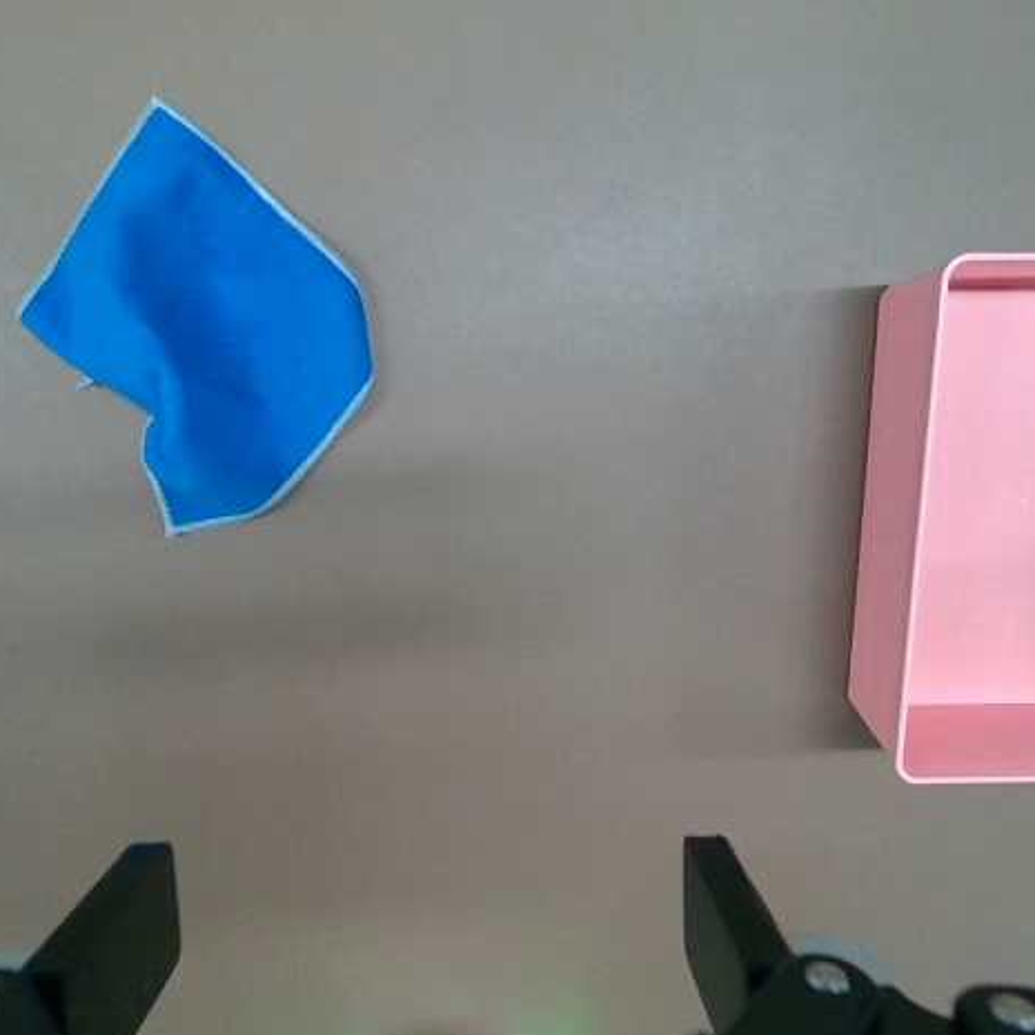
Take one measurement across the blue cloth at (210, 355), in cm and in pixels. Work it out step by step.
Physical size ≈ 21.4 cm
Endpoints: (74, 228), (316, 455)
Size in the image = √((316 − 74)² + (455 − 228)²) = 332 px
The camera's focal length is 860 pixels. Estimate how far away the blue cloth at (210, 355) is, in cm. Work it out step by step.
Distance from the camera = focal length × physical size ÷ size in the image = 860 × 21.4 ÷ 332 = 55.4 cm
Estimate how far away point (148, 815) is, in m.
0.661
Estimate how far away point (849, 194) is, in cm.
56.2
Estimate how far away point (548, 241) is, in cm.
57.0
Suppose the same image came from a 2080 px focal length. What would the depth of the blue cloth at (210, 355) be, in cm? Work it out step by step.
Distance from the camera = focal length × physical size ÷ size in the image = 2080 × 21.4 ÷ 332 = 134.1 cm
